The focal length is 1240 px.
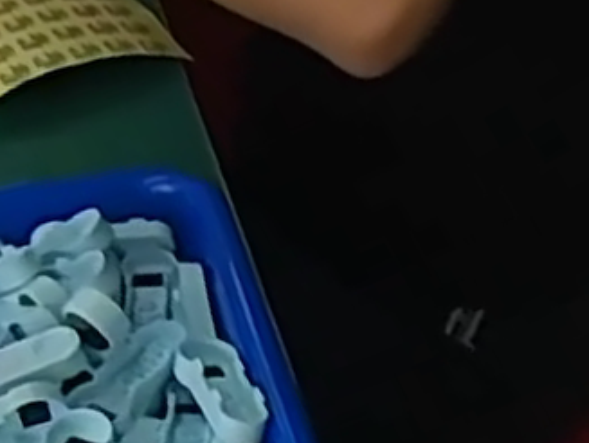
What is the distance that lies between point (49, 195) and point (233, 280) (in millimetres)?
76

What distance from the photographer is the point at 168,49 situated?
569mm

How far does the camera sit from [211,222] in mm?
431

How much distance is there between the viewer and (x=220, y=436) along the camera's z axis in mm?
347

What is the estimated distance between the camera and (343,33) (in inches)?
18.30

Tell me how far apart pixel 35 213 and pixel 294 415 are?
0.471ft

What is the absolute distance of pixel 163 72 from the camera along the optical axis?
0.561 m

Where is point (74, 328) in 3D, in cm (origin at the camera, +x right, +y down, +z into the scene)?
(-6.4, 3.1, 36.4)

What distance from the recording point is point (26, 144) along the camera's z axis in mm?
533

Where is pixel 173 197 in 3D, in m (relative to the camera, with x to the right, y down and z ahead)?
(-0.043, -0.009, 0.448)

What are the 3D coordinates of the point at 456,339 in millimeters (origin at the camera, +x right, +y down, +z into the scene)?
(89, 65, 677)

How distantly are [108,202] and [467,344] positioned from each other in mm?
293

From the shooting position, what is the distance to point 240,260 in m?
0.418

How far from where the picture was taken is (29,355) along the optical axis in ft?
1.179

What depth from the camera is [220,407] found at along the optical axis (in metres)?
0.351
